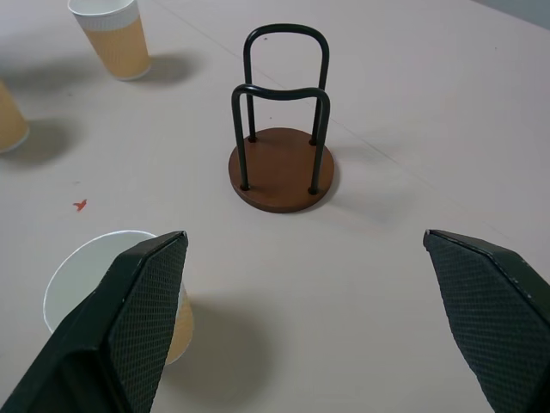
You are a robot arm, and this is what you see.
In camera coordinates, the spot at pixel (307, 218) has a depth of 304 mm.
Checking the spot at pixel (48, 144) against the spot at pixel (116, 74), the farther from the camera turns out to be the spot at pixel (116, 74).
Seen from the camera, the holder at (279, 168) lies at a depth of 327 mm.
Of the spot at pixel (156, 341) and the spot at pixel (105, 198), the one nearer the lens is the spot at pixel (156, 341).
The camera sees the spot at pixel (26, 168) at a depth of 336 mm.
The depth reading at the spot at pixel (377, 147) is 355 mm.
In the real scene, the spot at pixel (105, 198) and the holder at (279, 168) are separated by 165 mm, point to point.
